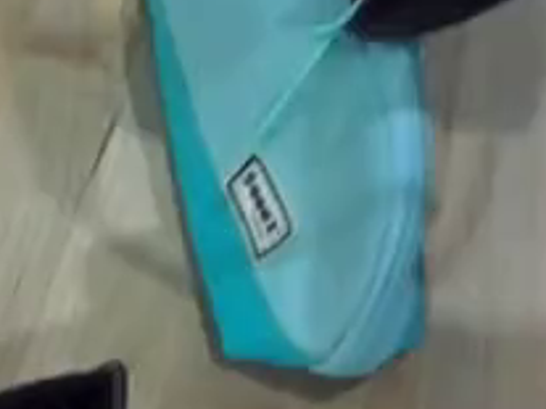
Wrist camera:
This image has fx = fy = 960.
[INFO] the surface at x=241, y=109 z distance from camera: 34.3 centimetres
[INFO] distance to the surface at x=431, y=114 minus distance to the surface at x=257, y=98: 8.9 centimetres
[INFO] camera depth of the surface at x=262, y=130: 33.2 centimetres
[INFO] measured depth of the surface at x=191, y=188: 35.7 centimetres
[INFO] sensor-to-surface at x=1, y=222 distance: 34.1 centimetres
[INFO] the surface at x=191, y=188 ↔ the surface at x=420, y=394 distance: 11.1 centimetres
